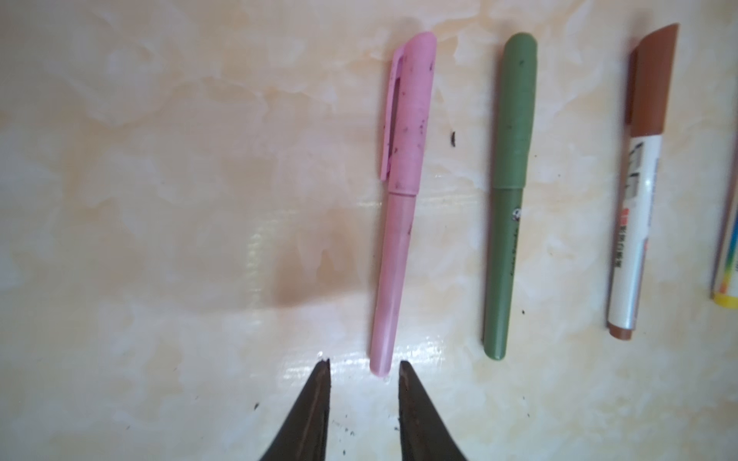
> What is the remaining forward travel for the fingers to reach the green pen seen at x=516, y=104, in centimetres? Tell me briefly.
About 5.6 cm.
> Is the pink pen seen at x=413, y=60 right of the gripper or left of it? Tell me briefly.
Right, no doubt.
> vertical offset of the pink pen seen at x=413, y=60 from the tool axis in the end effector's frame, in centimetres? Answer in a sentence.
Go 9.6 cm up.
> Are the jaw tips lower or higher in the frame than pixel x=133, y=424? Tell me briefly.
In the frame, the jaw tips appear higher than pixel x=133, y=424.
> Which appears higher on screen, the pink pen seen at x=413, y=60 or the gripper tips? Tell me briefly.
In the photo, the pink pen seen at x=413, y=60 appears higher than the gripper tips.
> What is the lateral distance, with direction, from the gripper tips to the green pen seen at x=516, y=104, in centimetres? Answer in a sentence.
It's 6.6 cm to the right.
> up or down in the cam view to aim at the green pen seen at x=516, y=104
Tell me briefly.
Needs to go up.
